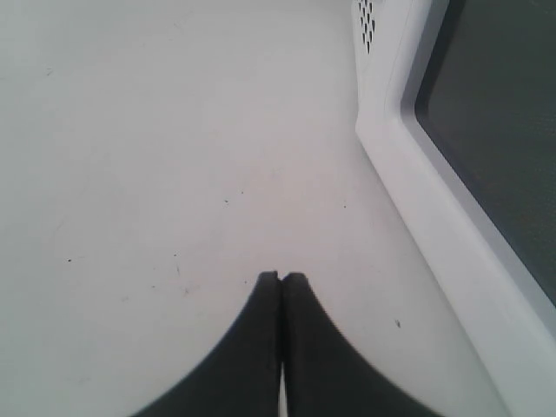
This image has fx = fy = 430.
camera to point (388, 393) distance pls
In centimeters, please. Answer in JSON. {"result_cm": 6}
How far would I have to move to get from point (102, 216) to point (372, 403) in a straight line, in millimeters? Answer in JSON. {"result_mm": 281}
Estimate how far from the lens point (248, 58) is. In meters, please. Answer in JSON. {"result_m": 0.50}
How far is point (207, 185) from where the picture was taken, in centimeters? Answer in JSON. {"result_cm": 34}
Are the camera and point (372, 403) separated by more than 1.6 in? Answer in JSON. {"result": true}
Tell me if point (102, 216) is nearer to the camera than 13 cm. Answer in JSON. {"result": false}
